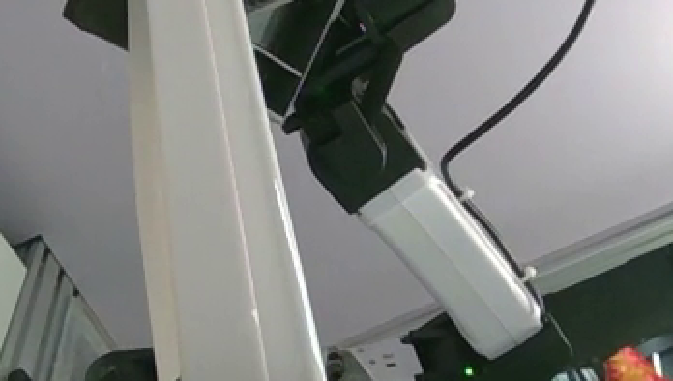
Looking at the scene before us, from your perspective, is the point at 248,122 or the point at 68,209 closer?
the point at 248,122

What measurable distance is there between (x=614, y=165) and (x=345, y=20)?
584 mm

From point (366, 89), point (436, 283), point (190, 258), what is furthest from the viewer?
point (436, 283)

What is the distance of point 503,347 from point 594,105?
1.356ft

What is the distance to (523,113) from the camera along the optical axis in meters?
0.917

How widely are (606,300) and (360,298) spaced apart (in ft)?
0.981

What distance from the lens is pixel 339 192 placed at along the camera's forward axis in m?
0.508

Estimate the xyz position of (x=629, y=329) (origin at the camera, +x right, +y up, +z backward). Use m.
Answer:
(0.349, -0.169, -1.005)

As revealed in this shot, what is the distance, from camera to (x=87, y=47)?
0.805 metres

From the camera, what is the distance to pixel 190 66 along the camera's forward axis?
0.421 feet

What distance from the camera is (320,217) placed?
0.925 meters

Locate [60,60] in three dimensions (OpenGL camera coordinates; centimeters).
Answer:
(-26.9, 12.5, -80.6)

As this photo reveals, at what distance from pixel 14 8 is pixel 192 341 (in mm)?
759

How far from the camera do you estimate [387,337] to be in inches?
39.78

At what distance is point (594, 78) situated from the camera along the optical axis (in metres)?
0.912

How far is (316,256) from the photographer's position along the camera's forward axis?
949mm

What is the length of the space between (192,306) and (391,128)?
409 millimetres

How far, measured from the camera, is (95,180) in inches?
34.19

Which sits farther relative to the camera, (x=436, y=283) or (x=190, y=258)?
(x=436, y=283)

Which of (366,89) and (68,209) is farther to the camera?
(68,209)

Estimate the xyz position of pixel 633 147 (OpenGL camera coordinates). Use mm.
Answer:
(331, 45, -960)

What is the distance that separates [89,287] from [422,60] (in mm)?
443

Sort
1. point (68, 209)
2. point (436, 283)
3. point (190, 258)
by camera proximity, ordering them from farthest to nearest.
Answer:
point (68, 209)
point (436, 283)
point (190, 258)
